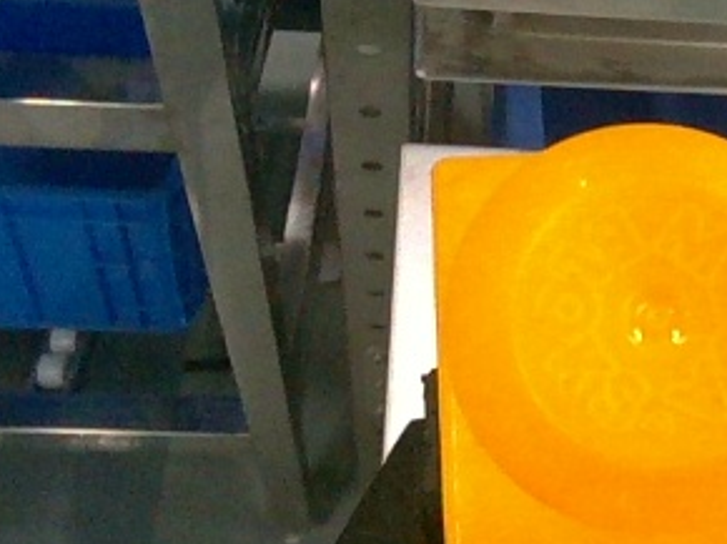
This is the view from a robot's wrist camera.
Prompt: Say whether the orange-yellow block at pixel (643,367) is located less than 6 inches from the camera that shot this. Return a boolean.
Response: true

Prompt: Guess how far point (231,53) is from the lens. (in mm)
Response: About 557 millimeters from the camera.

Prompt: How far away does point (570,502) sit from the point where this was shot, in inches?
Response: Point (570,502) sits about 2.8 inches away.

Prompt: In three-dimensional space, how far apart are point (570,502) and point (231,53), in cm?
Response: Around 51.0 centimeters.

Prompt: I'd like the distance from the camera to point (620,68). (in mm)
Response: 360 millimeters, roughly.

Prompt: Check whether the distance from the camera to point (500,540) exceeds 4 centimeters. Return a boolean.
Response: true

